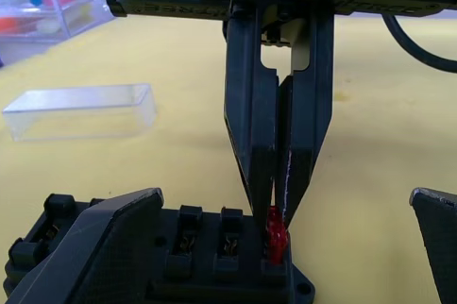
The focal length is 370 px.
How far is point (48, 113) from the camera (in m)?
0.252
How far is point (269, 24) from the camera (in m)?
0.130
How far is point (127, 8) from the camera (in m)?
0.133
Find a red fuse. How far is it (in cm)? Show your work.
Pixel: (276, 228)
Endpoints: (277, 208), (277, 263)
Size in the image = 263 - 208 = 55 px
Real size ≈ 1.8 cm
Distance = focal length × real size / size in the image = 370 × 1.8 / 55 = 12.1 cm
